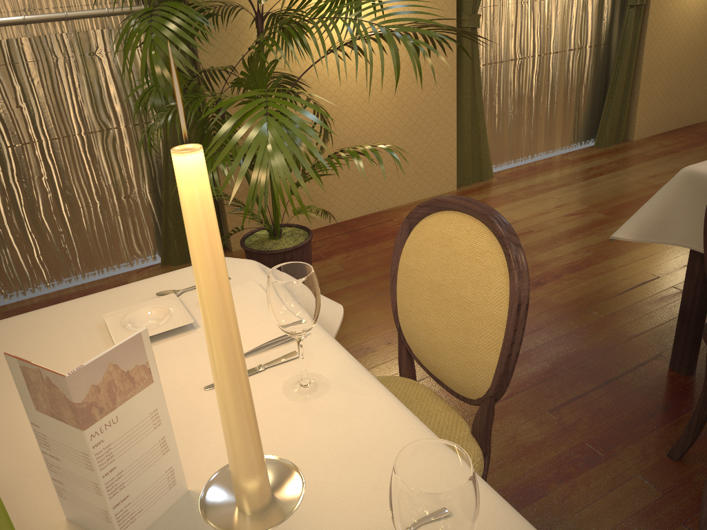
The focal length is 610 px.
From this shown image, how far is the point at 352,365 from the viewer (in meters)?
1.13

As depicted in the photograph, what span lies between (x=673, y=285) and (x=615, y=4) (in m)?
2.83

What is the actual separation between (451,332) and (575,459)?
33.5 inches

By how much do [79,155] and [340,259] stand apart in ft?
4.78

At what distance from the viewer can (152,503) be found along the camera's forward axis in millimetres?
823

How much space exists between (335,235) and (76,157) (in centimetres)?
146

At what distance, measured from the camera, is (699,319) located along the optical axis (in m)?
2.14

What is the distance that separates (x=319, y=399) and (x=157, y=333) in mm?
405

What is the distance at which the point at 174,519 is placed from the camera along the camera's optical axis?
2.73 ft

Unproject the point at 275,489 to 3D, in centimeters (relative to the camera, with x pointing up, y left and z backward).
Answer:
(-15, 5, -42)

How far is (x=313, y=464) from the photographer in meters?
0.91

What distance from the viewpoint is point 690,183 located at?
1.99 meters

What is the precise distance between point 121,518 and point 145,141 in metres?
2.82

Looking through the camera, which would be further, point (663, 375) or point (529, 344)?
point (529, 344)

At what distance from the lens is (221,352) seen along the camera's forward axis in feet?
1.14

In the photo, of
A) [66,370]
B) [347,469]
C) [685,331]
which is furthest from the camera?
[685,331]

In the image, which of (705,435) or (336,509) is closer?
(336,509)

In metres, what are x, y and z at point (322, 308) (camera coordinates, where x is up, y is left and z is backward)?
(-0.12, 0.09, -1.66)

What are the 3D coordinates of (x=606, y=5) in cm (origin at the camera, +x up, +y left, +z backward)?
(197, -192, -464)

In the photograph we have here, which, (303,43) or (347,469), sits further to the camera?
(303,43)

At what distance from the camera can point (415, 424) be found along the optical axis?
978 millimetres

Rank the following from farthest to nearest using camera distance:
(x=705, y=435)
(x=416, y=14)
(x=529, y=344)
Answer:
(x=416, y=14) > (x=529, y=344) > (x=705, y=435)

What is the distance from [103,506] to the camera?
77cm
